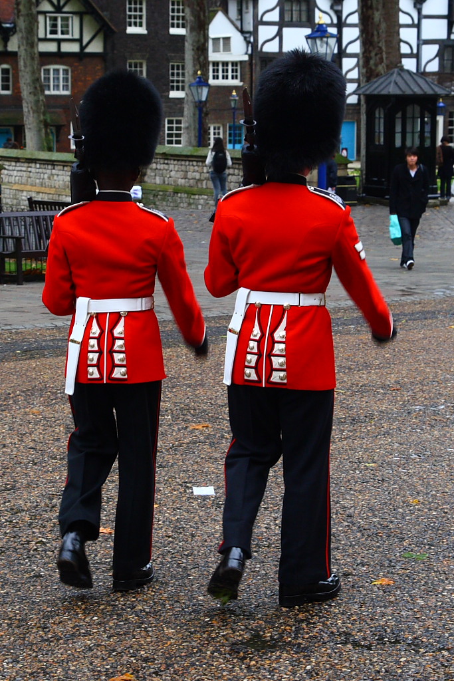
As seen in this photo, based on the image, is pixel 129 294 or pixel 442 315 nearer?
pixel 129 294

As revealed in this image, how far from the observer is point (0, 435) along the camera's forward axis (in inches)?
246

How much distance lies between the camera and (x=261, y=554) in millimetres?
4371

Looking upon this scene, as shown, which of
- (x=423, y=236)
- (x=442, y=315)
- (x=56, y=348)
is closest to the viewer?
(x=56, y=348)

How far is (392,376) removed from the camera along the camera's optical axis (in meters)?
7.88

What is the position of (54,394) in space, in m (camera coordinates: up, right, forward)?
(-0.36, -1.17, 7.34)

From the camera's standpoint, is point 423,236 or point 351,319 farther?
point 423,236

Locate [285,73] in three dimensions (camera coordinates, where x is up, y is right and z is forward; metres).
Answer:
(0.92, 0.20, 3.72)

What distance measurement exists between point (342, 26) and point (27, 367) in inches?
1853

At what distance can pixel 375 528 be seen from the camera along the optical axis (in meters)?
4.66

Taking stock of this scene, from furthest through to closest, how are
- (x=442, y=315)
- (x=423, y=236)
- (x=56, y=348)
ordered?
1. (x=423, y=236)
2. (x=442, y=315)
3. (x=56, y=348)

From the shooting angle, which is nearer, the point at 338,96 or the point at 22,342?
the point at 338,96

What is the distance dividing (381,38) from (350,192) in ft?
16.3

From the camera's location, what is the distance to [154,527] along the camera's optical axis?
4695 millimetres

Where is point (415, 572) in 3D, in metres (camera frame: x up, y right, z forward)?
(-0.89, 0.72, 4.15)

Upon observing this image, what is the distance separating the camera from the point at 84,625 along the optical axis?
3.68 meters

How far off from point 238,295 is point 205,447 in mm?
2327

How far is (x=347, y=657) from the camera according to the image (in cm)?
343

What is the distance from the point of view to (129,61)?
5591cm

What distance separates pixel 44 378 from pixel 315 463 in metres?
4.42

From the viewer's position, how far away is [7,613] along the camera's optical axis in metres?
3.81

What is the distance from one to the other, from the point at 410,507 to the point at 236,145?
5543cm

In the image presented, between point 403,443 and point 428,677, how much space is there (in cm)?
281
